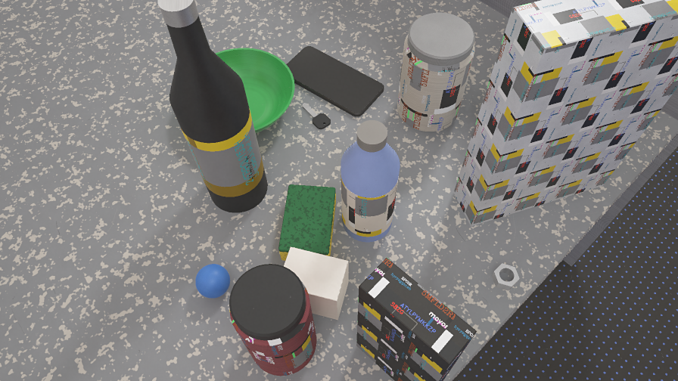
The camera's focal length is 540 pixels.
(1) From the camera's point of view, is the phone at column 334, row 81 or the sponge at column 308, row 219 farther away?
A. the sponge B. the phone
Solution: B
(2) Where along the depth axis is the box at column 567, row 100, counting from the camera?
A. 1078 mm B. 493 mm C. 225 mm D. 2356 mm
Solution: B
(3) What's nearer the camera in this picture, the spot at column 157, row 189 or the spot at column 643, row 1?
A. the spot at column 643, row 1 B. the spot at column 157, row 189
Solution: A
